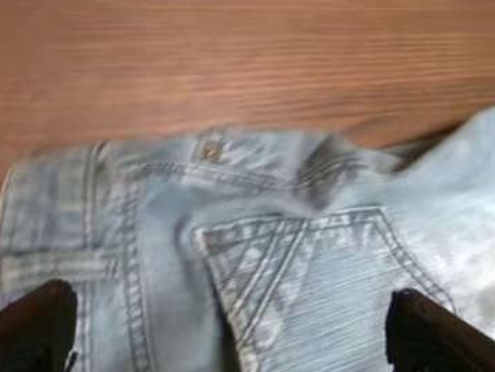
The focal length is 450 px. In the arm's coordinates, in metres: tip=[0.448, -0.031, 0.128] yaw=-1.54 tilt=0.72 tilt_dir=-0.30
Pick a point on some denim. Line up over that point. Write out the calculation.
Denim: at (235, 241)
Where the gripper would land: (162, 271)
Gap right in the image ≈ 0.036 m
Gap up in the image ≈ 0.015 m
Image right, in the arm's axes = (cos(yaw), sin(yaw)) = (cos(-1.54), sin(-1.54)) = (0.031, -1.000)
Image up, in the arm's axes = (-sin(yaw), cos(yaw)) = (1.000, 0.031)
Move = gap right × image right + gap up × image up = 0.036 × (0.031, -1.000) + 0.015 × (1.000, 0.031) = (0.016, -0.036) m
Target = tip + move = (0.448, -0.031) + (0.016, -0.036) = (0.464, -0.067) m
Length of the move = √(0.016² + (-0.036)²) = 0.039 m
Lined up before moving (within 0.02 m)? 0.039 ≥ 0.02, so no
